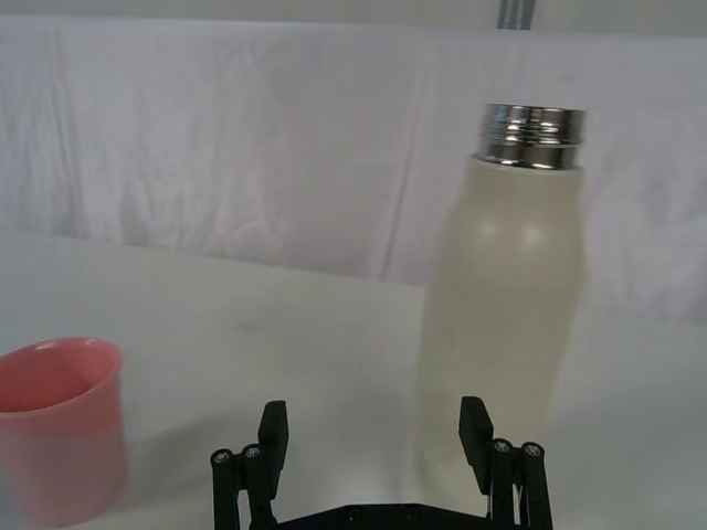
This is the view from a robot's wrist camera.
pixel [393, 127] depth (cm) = 56
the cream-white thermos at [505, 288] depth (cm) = 17
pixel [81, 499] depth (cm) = 23
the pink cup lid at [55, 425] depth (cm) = 20
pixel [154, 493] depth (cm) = 26
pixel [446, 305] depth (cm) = 19
